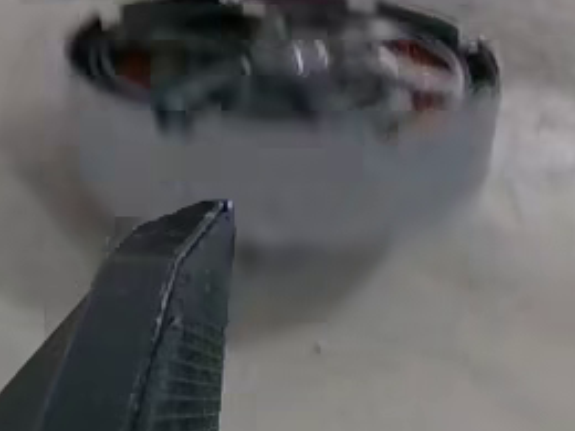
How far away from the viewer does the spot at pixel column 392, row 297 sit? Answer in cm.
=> 17.8 cm
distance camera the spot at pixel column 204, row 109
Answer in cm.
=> 14.9 cm
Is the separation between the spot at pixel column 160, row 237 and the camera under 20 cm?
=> Yep
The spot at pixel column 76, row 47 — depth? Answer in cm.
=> 16.0 cm
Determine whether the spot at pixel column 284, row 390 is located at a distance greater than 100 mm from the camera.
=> Yep
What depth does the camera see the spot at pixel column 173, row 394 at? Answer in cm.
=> 7.5 cm
